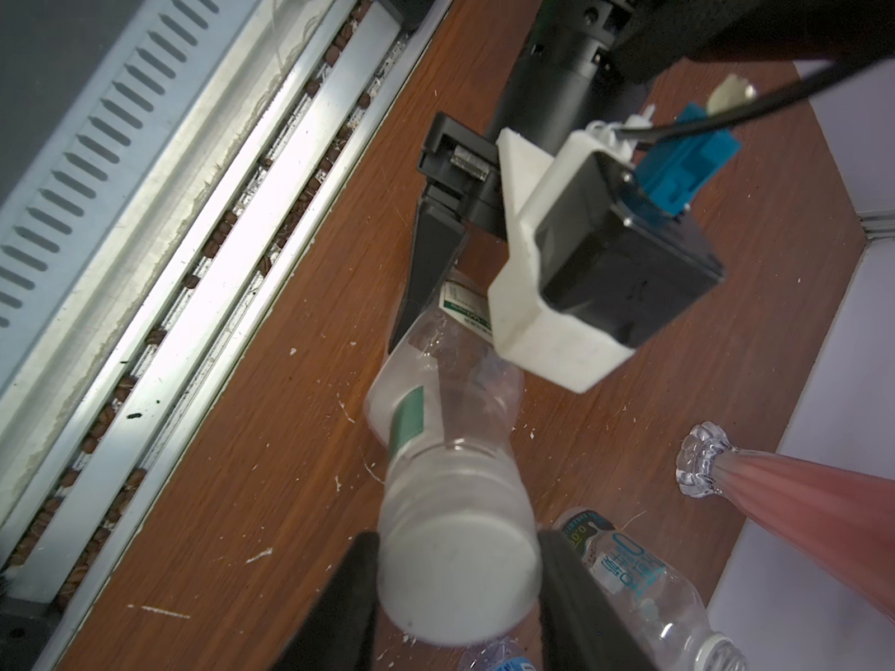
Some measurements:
The forward distance from the fingertips along the gripper's axis to the squarish bottle seen at (x=653, y=597) is 4.8 inches.
Measured left/right from the fingertips, the squarish bottle seen at (x=653, y=597) sits 6.6 inches to the right.
The up/down move of the end effector in its own frame that lines it up with the squarish bottle seen at (x=653, y=597) is 8.7 inches down.
In tool coordinates, the vertical delta from the gripper's pointing axis to the white cap seen at (x=459, y=546) is 0.5 inches up.
